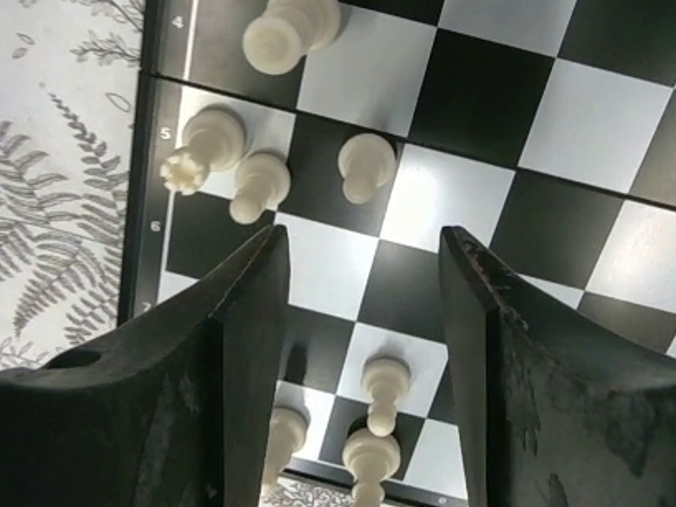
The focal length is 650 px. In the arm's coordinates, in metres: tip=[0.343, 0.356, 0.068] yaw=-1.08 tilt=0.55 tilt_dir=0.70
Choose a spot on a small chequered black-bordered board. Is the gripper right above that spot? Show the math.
Small chequered black-bordered board: pixel (642, 98)
Going straight down, the gripper lands at: (371, 207)
Gap right in the picture ≈ 0.069 m
Gap up in the picture ≈ 0.028 m
Picture right, in the arm's axes = (cos(yaw), sin(yaw)) = (cos(-1.08), sin(-1.08)) = (0.471, -0.882)
Picture up, in the arm's axes = (-sin(yaw), cos(yaw)) = (0.882, 0.471)
Move = gap right * picture right + gap up * picture up = 0.069 * (0.471, -0.882) + 0.028 * (0.882, 0.471) = (0.057, -0.048) m
Goal = tip + move = (0.343, 0.356) + (0.057, -0.048) = (0.400, 0.308) m
Length of the move = sqrt(0.057^2 + (-0.048)^2) = 0.075 m
Lined up (within 0.02 m)? 0.075 >= 0.02, so no
